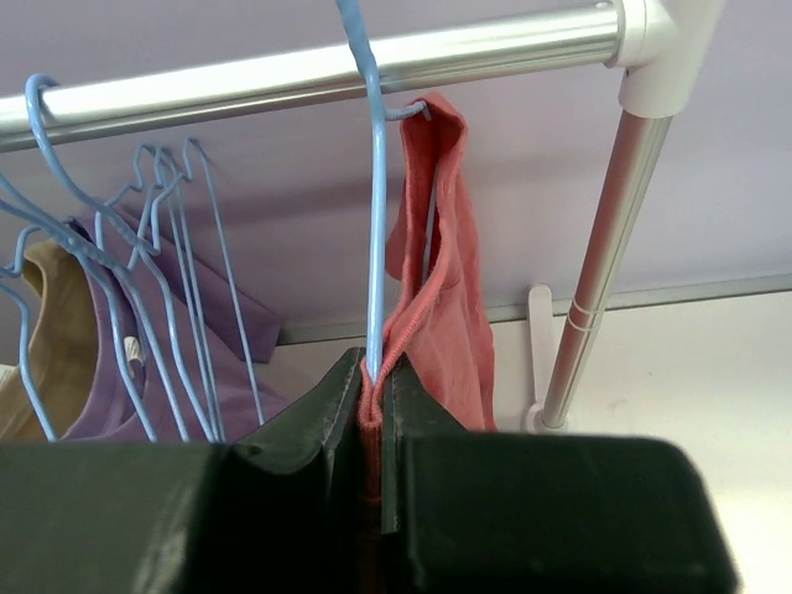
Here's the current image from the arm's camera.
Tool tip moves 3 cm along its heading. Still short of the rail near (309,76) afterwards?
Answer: yep
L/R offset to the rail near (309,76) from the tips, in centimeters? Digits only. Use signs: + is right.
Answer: -2.2
